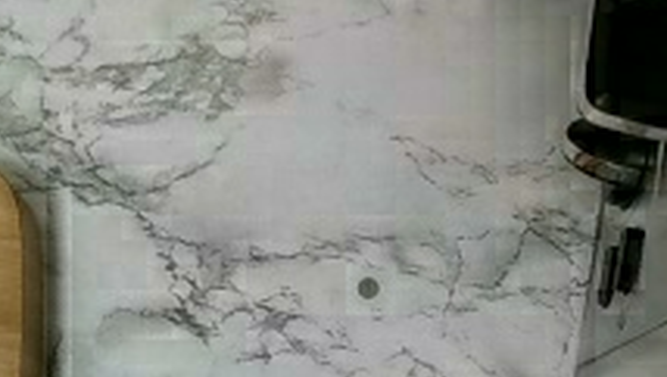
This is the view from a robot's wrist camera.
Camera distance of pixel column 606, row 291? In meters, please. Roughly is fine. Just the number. 0.23
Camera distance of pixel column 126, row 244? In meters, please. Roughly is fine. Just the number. 0.28
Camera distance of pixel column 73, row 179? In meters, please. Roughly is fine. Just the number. 0.29
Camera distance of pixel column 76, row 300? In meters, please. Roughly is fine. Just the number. 0.28
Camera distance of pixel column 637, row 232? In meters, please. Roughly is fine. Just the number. 0.22
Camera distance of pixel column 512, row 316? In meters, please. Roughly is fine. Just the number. 0.28
